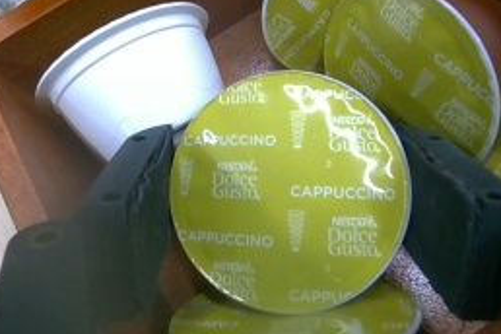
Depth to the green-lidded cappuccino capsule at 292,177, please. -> 0.082 meters, roughly.
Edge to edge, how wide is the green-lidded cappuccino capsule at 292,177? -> That'd be about 0.046 meters.
